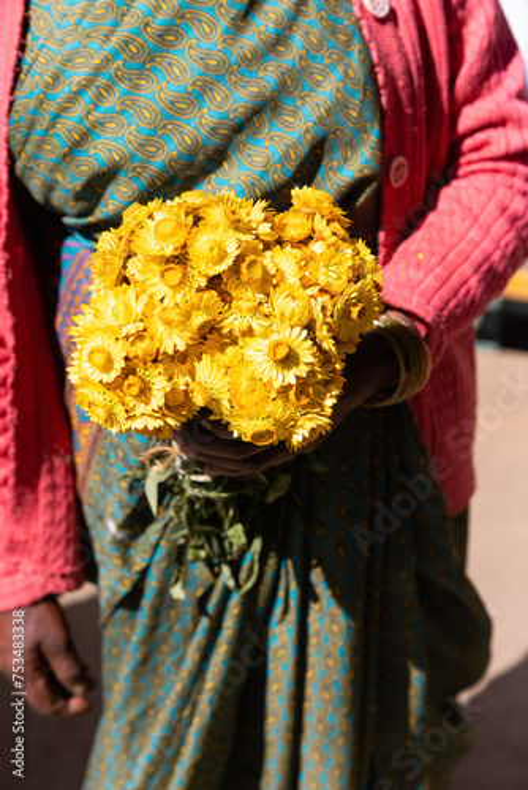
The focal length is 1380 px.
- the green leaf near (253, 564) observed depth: 1.031 meters
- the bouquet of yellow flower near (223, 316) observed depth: 0.811 meters
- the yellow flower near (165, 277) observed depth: 0.806 meters
